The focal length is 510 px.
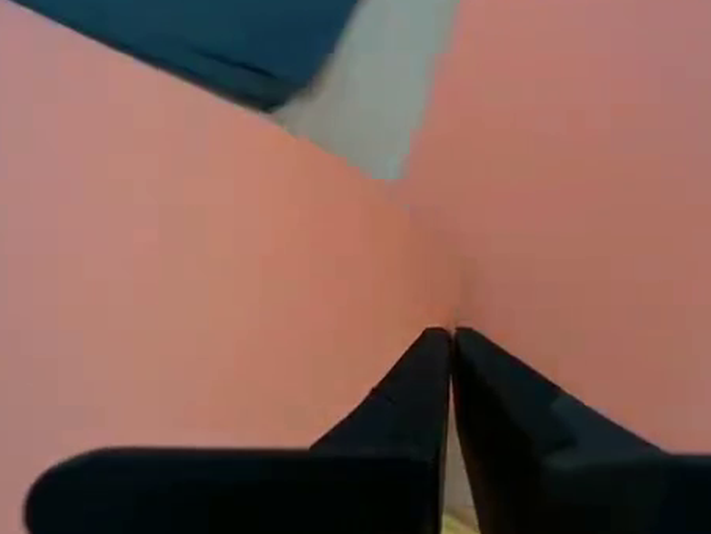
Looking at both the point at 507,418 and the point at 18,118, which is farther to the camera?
the point at 18,118

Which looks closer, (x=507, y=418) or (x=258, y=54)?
(x=507, y=418)

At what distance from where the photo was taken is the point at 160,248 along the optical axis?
0.220 meters

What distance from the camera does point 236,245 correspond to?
215 mm

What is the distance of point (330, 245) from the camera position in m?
0.209

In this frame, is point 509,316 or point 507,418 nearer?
point 507,418

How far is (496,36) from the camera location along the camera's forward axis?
8.21 inches

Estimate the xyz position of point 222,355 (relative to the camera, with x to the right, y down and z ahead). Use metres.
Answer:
(-0.054, 0.036, 0.211)

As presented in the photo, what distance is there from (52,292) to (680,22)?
28.6 centimetres

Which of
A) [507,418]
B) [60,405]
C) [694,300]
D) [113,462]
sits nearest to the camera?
[113,462]

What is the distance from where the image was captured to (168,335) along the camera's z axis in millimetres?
215

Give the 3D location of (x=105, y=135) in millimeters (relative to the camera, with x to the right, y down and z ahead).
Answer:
(-109, -58, 229)

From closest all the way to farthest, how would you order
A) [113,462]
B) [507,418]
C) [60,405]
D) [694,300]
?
[113,462]
[507,418]
[694,300]
[60,405]

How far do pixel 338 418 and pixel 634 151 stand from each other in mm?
159

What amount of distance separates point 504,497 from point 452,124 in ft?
0.555

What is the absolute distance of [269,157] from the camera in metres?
0.217

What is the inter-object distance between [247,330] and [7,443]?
0.365 feet

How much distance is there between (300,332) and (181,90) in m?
0.118

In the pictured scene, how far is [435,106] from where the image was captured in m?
0.209

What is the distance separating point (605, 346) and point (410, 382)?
0.468ft

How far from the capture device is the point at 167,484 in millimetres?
36

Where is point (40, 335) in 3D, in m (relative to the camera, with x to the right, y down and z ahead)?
(-0.133, 0.029, 0.223)

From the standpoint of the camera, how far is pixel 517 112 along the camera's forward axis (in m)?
0.204
